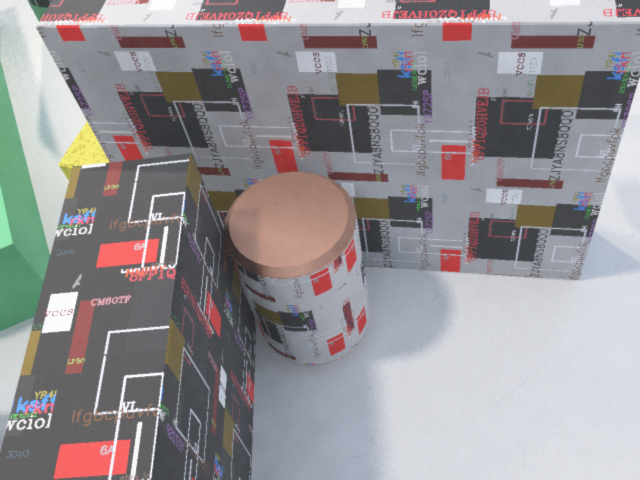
The actual distance between the can at (301, 265) and point (448, 114) is close to 10.9 centimeters.
The actual distance between point (51, 80) and point (344, 183) is close to 38.1 centimeters.
The actual distance between point (309, 116) and point (500, 243) is close to 15.2 centimeters.
The actual distance between point (93, 333) and point (47, 393) is close to 3.0 centimeters.
Looking through the camera, point (309, 116) is about 38.0 centimeters away.
